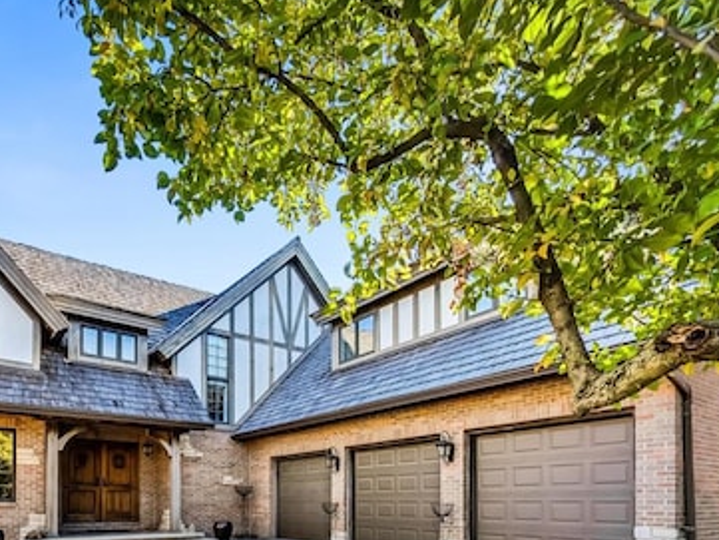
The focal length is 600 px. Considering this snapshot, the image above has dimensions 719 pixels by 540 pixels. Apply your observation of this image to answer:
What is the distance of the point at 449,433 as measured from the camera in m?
11.0

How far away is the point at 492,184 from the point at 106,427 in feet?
39.3

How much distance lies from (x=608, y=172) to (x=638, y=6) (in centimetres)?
119

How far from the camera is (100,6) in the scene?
3.13 meters

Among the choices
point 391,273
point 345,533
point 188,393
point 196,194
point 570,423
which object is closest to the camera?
point 196,194

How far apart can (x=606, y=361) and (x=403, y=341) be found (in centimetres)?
858

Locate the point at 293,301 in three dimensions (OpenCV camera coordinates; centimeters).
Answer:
(-210, 100, 1848)

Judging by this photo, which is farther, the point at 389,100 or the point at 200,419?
the point at 200,419

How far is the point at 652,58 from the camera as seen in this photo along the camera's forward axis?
2.85 meters

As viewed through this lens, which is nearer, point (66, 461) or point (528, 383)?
point (528, 383)

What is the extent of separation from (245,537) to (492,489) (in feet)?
26.2

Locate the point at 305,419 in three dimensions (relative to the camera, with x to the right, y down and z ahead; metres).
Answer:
(-1.28, 3.45, 13.64)

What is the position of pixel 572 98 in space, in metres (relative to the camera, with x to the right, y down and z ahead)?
(0.88, -0.72, 2.76)

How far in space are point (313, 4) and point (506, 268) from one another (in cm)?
221

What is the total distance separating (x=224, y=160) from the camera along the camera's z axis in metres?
4.03

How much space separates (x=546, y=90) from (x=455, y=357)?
8.95m

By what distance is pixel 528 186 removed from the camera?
13.7 ft

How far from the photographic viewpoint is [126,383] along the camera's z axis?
1408 centimetres

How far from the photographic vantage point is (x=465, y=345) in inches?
465

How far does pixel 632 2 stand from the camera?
331cm

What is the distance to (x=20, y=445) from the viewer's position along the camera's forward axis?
38.7 ft

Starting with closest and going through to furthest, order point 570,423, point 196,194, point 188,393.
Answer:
point 196,194 < point 570,423 < point 188,393
